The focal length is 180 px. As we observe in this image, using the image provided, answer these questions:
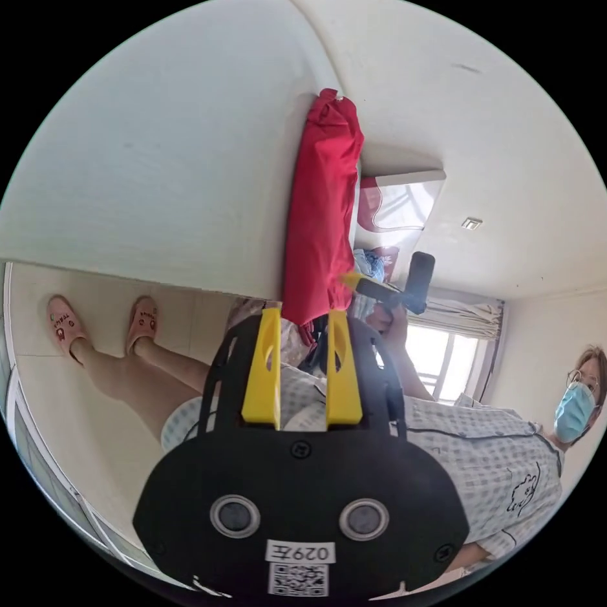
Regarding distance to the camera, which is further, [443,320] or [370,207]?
[443,320]

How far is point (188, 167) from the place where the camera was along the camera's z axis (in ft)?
0.230

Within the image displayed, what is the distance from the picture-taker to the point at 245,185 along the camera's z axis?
11.1 centimetres

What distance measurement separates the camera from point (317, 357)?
0.946m

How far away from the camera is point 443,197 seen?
0.577 meters

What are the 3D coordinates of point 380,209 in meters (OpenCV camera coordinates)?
(0.328, -0.406, 0.685)

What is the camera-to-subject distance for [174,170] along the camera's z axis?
0.064 m

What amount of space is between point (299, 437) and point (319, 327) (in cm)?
81.4

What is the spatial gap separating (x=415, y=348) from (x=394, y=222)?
232.3 centimetres

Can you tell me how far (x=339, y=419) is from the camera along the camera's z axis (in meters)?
0.059

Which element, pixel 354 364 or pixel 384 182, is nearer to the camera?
pixel 354 364

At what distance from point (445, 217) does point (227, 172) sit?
1058 millimetres

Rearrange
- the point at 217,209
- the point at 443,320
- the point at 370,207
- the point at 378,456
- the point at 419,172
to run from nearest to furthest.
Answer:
the point at 378,456 → the point at 217,209 → the point at 419,172 → the point at 370,207 → the point at 443,320

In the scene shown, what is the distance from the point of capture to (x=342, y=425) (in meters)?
0.059

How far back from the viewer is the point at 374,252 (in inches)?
46.38

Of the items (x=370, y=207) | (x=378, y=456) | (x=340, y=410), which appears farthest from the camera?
(x=370, y=207)

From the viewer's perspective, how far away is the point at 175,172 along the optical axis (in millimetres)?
65

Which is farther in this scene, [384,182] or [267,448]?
[384,182]

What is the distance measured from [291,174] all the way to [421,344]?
293.6cm

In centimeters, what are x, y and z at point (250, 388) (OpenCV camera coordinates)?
(-2.2, 3.6, 7.0)

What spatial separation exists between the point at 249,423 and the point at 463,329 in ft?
9.891

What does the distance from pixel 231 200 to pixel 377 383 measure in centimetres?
13.6

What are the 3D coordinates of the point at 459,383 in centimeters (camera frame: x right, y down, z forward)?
(244.8, 123.6, 204.3)
